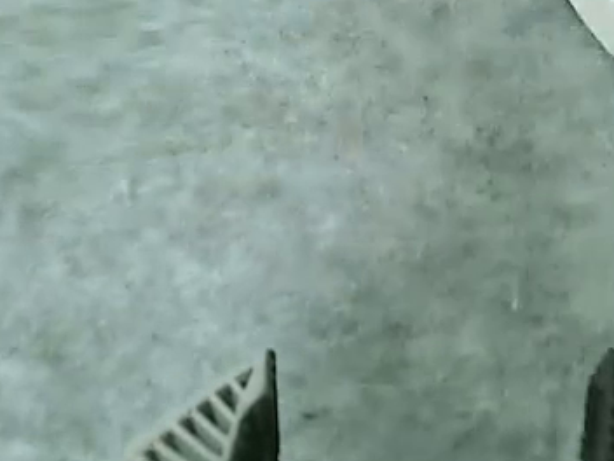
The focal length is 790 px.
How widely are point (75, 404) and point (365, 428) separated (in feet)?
0.226

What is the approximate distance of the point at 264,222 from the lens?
8.05 inches

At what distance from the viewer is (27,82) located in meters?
0.208

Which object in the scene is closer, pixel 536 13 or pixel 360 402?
pixel 360 402

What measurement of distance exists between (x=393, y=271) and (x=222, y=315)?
1.78 inches

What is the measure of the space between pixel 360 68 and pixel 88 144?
2.97 inches

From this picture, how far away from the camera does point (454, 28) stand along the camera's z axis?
0.742 ft

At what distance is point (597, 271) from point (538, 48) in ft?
0.222

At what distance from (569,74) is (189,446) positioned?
17.2cm

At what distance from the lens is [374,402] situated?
19.5cm

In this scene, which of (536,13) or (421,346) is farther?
(536,13)

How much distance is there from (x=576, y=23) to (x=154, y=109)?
0.125 metres

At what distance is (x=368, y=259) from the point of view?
0.671ft

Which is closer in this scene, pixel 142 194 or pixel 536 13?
pixel 142 194

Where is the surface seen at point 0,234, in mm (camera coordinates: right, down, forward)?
(-74, 1, 197)

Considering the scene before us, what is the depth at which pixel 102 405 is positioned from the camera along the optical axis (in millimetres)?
189

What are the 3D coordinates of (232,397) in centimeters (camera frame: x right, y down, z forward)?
(-1.1, 2.4, 11.3)

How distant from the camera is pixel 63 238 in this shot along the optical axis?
0.651 feet

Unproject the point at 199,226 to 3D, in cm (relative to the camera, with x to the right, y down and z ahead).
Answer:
(-2.7, -0.1, 20.3)

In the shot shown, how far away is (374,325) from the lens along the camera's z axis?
200mm

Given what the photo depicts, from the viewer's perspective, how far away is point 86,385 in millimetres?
190
